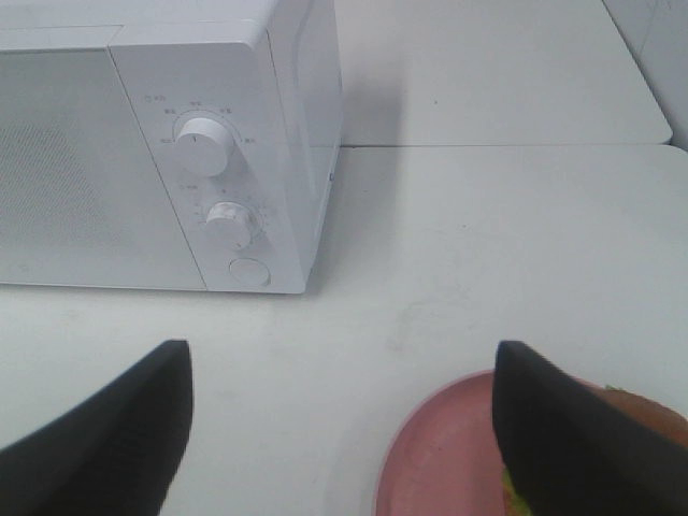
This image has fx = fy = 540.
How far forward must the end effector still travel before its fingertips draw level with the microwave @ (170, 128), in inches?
Something like 10.7in.
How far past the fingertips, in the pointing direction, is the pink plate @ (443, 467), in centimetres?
Roughly 19.0cm.
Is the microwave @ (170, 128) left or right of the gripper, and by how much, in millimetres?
113mm left, roughly.
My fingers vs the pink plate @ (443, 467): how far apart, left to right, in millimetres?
72mm right, more or less.
